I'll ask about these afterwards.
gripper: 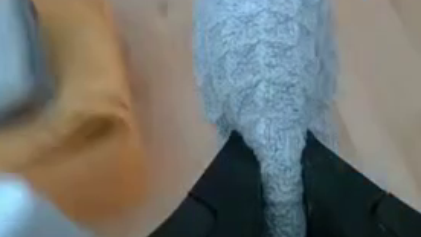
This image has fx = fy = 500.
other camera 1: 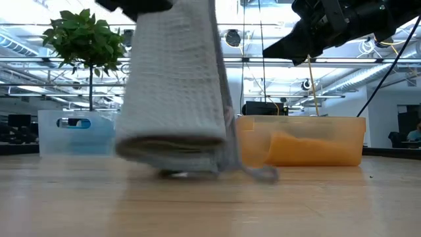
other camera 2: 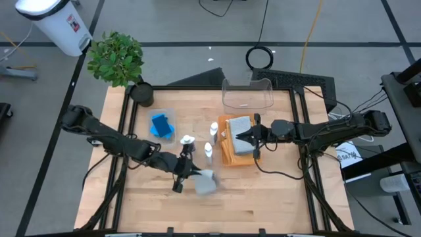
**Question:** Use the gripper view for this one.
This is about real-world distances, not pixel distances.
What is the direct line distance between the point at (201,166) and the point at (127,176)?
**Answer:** Around 1.8 inches.

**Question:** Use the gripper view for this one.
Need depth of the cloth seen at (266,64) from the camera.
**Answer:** Around 3.7 inches.

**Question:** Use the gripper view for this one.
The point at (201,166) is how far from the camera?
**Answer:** Around 12.4 inches.

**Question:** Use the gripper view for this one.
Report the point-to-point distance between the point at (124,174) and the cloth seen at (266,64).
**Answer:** Around 8.8 inches.

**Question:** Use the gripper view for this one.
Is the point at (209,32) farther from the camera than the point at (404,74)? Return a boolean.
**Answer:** False

